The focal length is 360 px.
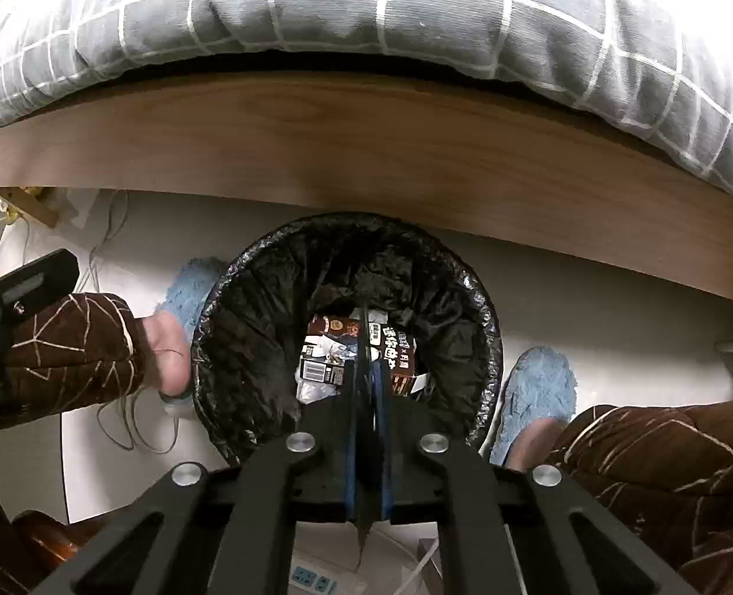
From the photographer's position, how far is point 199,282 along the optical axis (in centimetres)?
54.6

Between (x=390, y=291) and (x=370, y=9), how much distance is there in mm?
331

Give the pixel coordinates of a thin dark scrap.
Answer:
[363, 324]

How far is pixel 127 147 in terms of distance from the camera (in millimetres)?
273

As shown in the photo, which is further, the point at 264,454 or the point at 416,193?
the point at 416,193

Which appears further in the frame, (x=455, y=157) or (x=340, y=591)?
(x=340, y=591)

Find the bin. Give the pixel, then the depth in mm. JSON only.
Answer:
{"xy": [359, 222], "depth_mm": 335}

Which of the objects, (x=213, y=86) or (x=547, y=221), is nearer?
(x=213, y=86)

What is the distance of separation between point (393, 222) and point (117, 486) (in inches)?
29.36

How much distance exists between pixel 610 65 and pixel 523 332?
0.49 m

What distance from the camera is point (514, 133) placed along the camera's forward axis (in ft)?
0.62

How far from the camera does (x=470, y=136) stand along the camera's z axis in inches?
7.96

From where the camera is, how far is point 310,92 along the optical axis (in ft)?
0.62

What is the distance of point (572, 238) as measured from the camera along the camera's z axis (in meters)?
0.29

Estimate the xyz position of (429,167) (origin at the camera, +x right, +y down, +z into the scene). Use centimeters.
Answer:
(4.6, -9.4, 24.9)

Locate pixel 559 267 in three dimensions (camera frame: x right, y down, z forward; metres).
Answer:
(0.334, -0.049, 0.562)

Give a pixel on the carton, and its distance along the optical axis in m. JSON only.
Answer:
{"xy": [394, 348], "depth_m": 0.484}

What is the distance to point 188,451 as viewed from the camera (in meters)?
0.55

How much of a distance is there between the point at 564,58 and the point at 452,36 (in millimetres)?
50

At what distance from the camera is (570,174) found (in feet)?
0.69
